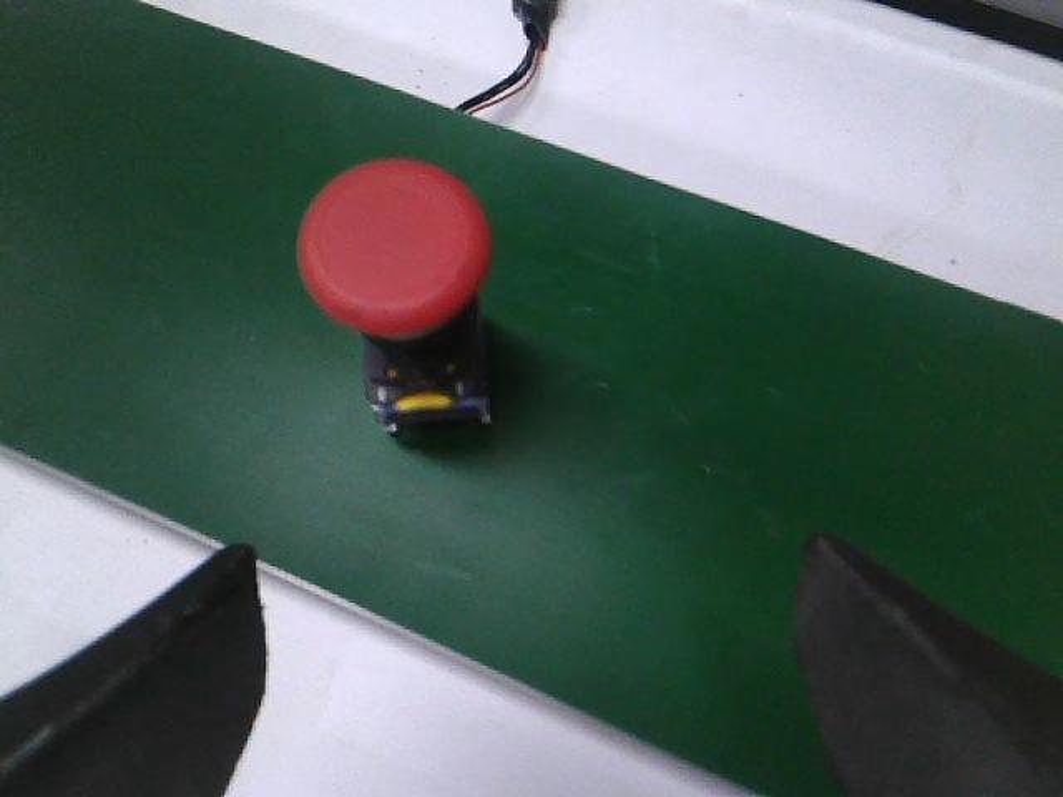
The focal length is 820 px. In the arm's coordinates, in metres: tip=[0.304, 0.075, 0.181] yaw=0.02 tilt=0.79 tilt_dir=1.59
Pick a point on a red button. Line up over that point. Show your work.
Red button: pixel (396, 233)
Where the gripper would land: (547, 670)
Offset right in the picture ≈ -0.028 m
Offset up in the picture ≈ 0.074 m
Picture right, in the arm's axes = (cos(yaw), sin(yaw)) = (cos(0.02), sin(0.02)) = (1.000, 0.020)
Picture up, in the arm's axes = (-sin(yaw), cos(yaw)) = (-0.020, 1.000)
Move = offset right × picture right + offset up × picture up = -0.028 × (1.000, 0.020) + 0.074 × (-0.020, 1.000) = (-0.029, 0.073) m
New position = tip + move = (0.304, 0.075) + (-0.029, 0.073) = (0.275, 0.148) m
Length of the move = √((-0.029)² + 0.073²) = 0.079 m
Lined up before moving (within 0.02 m)? 0.079 ≥ 0.02, so no
